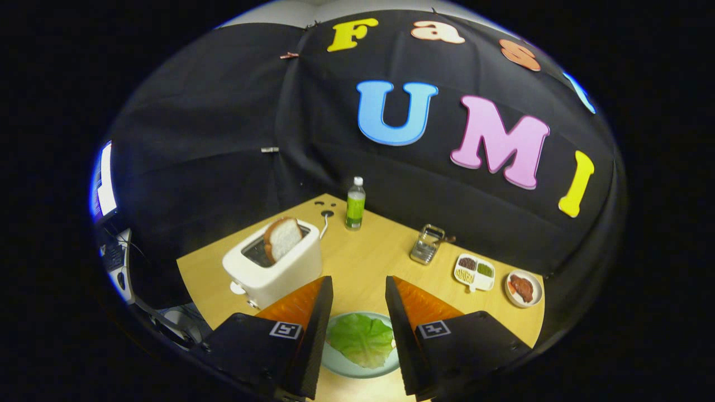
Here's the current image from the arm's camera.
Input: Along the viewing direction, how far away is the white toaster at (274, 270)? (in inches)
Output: The z-distance from the camera to the white toaster at (274, 270) is 9.9 in.
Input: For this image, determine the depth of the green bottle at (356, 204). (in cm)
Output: The green bottle at (356, 204) appears at a camera distance of 62.1 cm.
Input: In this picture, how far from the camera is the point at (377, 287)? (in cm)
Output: The camera sees the point at (377, 287) at a depth of 41.4 cm.
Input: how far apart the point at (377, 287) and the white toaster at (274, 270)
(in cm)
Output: The white toaster at (274, 270) lies at a distance from the point at (377, 287) of about 26.5 cm.
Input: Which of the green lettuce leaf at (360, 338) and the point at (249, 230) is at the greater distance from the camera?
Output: Looking at the green lettuce leaf at (360, 338) and the point at (249, 230), the one further back is the point at (249, 230).
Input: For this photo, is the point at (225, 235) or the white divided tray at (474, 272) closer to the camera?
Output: When the point at (225, 235) and the white divided tray at (474, 272) are compared by distance to the camera, the closer is the white divided tray at (474, 272).
